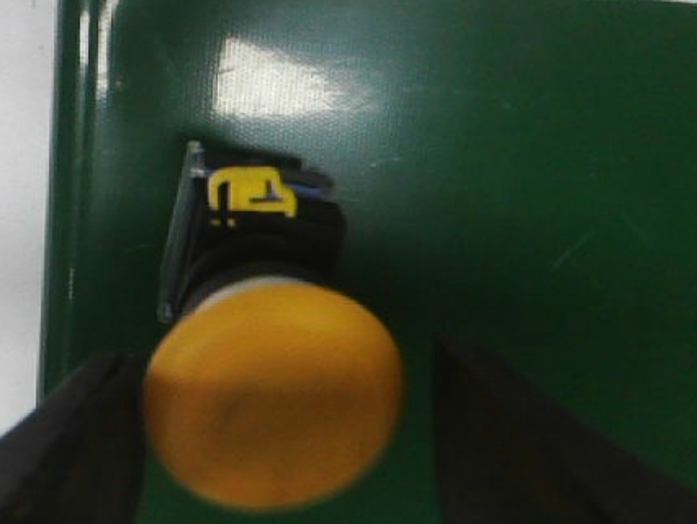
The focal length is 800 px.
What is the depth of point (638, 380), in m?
0.211
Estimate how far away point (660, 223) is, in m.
0.202
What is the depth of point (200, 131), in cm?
18.4
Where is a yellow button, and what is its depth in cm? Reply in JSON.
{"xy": [275, 385], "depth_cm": 11.3}
